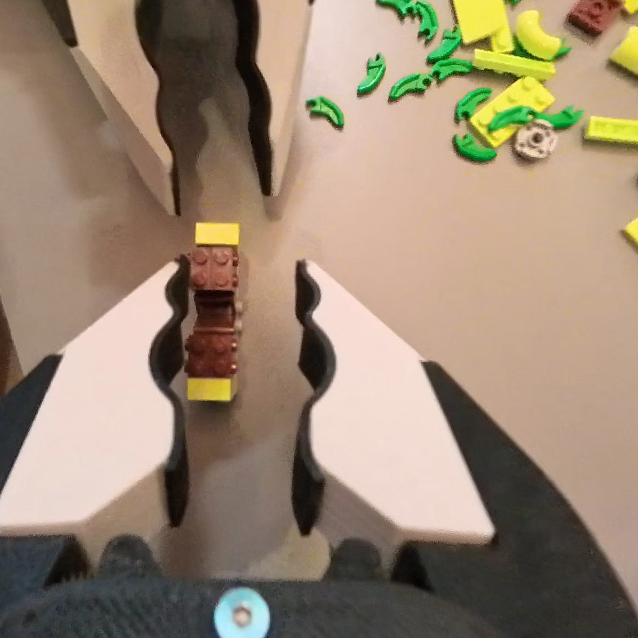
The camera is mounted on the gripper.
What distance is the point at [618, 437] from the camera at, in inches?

It's about 8.2 in away.

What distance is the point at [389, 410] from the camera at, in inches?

It's about 3.3 in away.

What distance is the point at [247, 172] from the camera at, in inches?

It's about 7.8 in away.

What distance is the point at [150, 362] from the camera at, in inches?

It's about 3.4 in away.

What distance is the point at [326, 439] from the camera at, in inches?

It's about 3.0 in away.

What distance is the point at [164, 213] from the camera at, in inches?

It's about 7.6 in away.

